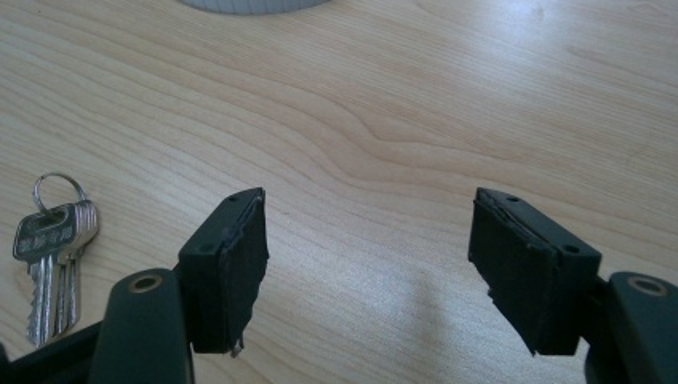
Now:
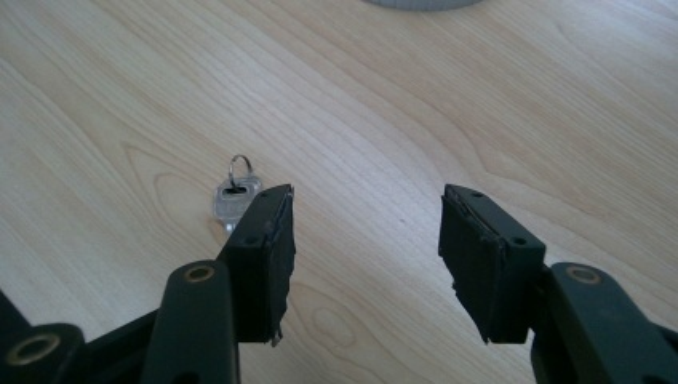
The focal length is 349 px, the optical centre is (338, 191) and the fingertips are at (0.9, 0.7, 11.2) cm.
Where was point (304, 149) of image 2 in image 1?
[154, 159]
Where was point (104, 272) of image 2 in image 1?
out of view
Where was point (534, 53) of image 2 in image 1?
[401, 27]
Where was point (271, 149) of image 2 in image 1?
[111, 167]
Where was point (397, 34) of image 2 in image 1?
[257, 34]
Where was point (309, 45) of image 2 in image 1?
[159, 59]
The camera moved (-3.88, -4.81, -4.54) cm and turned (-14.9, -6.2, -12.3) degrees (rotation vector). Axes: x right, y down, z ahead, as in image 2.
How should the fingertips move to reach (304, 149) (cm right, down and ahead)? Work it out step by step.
Match in image 1: (154, 159)
Lens distortion: small
Without the rotation = (154, 159) rotated by (14.9, 6.2, 12.3) degrees = (209, 31)
Shift in y = 31 - 149 = -118 px
Pixels from centre = 31 - 191 = -160 px
Depth = (focal length * move down - pixels from centre * move ahead) / shift = (349 * (-4.81) - (-160) * (-4.54)) / (-118) = (-1678.69 - 726.4) / (-118) = -2405.09 / (-118) = 20.4 cm
Right of the camera = (x - centre x) * depth / focal length = (304 - 338) * 20.4 / 349 = -2.0 cm
Down from the camera = (y - centre y) * depth / focal length = (149 - 191) * 20.4 / 349 = -2.5 cm
Offset = (right, down, depth) - fingertips = (-2.0, -2.5, 20.4) - (0.9, 0.7, 11.2) = (-2.9, -3.2, 9.2) cm
Between the fingers? no
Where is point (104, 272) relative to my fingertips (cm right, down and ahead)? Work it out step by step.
Match in image 1: out of view, so can't triangulate
Depth by eye: about 18.8 cm
Right of the camera = (x - centre x) * depth / focal length = (104 - 338) * 18.8 / 349 = -12.6 cm
Down from the camera = (y - centre y) * depth / focal length = (272 - 191) * 18.8 / 349 = 4.4 cm
Offset = (right, down, depth) - fingertips = (-12.6, 4.4, 18.8) - (0.9, 0.7, 11.2) = (-13.5, 3.7, 7.6) cm
Between the fingers? no
